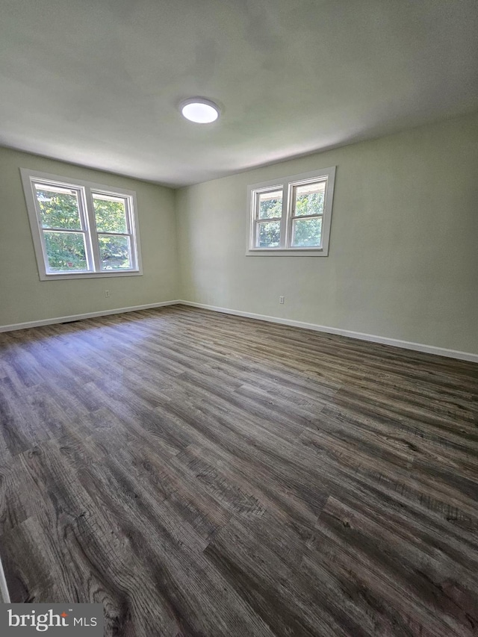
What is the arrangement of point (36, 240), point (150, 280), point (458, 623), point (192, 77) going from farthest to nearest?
point (150, 280)
point (36, 240)
point (192, 77)
point (458, 623)

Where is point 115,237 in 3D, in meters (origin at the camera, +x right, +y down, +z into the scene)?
(-2.45, -1.61, 4.77)

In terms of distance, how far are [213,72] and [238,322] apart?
3213 millimetres

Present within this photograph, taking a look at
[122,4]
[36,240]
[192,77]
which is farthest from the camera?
[36,240]

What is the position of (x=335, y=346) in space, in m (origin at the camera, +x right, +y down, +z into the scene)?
(1.31, 0.37, 3.26)

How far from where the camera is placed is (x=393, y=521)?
109 cm

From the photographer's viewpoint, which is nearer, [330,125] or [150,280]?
[330,125]

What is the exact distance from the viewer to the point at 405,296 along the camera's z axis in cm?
311

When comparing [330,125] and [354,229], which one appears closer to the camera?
[330,125]

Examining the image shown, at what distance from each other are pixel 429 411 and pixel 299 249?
2.80 meters

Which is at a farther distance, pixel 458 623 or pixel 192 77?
pixel 192 77

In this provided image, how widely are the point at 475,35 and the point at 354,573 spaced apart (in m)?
3.19

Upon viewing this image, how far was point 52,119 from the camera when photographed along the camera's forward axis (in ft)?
8.65

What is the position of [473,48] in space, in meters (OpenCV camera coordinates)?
(1.69, -1.95, 1.73)

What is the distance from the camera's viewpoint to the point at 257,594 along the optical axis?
839 mm

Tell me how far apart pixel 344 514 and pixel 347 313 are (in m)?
2.92

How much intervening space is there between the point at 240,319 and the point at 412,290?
2.73 metres

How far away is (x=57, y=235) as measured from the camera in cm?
408

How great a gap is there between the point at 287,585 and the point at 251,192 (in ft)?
15.4

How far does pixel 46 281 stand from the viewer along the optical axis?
13.1 feet

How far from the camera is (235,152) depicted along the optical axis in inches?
137

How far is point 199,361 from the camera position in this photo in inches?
108

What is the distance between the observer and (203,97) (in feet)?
7.43
